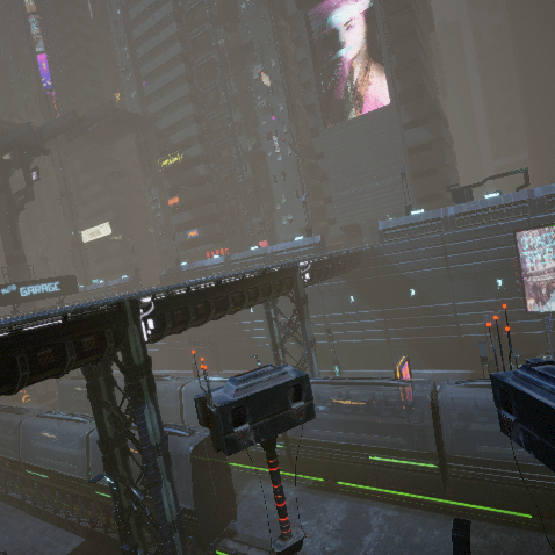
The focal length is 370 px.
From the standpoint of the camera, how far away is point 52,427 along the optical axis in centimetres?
2542

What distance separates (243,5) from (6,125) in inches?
1637

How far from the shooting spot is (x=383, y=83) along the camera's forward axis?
61.8 metres

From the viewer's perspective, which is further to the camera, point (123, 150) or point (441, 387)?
point (123, 150)

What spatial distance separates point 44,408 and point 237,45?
5495cm

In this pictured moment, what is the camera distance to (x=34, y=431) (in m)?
24.4

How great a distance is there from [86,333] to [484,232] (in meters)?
30.1

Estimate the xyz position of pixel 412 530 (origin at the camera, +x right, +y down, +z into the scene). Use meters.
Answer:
(6.24, 11.75, 17.40)

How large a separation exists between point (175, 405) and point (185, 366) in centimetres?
2380

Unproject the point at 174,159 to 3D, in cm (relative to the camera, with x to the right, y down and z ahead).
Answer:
(-1622, -1841, 5784)

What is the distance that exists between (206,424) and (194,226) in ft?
170

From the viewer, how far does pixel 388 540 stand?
17003 mm

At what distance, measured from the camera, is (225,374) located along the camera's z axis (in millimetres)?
44445

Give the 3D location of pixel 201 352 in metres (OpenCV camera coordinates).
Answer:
(-10.00, 9.83, 47.85)

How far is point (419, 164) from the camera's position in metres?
45.4

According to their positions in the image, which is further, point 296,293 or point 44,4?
point 44,4

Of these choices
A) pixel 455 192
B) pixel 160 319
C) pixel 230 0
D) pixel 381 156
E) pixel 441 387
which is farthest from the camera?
pixel 230 0

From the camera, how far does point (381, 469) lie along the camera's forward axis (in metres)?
19.0

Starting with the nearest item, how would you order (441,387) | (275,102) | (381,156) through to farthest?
(441,387) < (381,156) < (275,102)

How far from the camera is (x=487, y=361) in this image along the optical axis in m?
20.8

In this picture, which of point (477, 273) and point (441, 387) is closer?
point (441, 387)

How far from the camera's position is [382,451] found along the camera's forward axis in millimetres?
18792

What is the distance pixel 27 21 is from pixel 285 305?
79496mm
